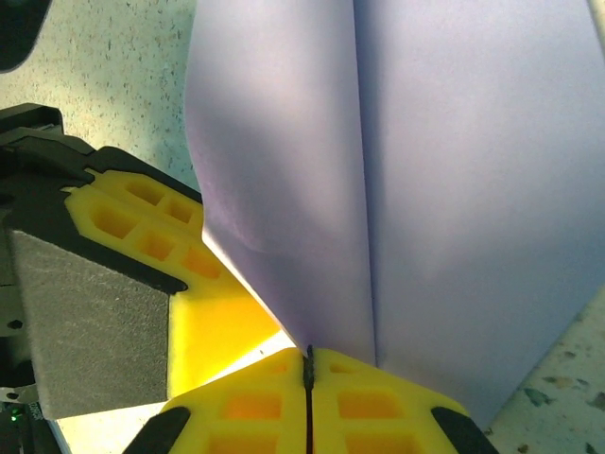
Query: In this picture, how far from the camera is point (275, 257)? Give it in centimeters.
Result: It's 9.4 cm away.
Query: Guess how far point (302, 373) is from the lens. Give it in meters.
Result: Close to 0.075 m.
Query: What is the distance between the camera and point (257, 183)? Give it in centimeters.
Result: Close to 9.5 cm.
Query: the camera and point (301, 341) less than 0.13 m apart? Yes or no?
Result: yes
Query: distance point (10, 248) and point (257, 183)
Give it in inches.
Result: About 2.1 in.
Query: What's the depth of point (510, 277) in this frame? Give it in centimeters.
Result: The camera is 7.4 cm from point (510, 277).
